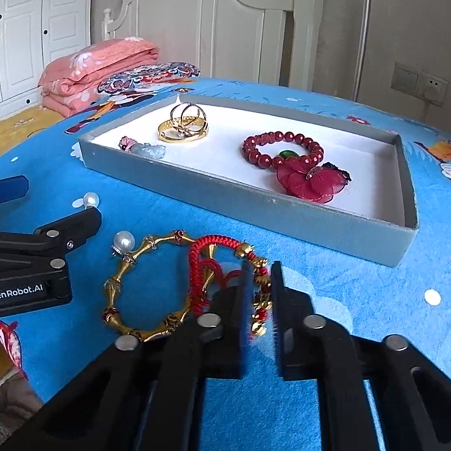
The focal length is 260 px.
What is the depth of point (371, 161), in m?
0.26
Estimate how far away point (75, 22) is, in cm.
132.5
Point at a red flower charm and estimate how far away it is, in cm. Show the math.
Location: (311, 183)
Endpoints: (276, 172), (343, 187)
Apparent span = √((343 - 276)² + (187 - 172)²) = 69 px
True span ≈ 4.9 cm
Depth = focal length × true span / apparent span = 260 × 4.9 / 69 = 18.5 cm
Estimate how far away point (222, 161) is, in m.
0.24
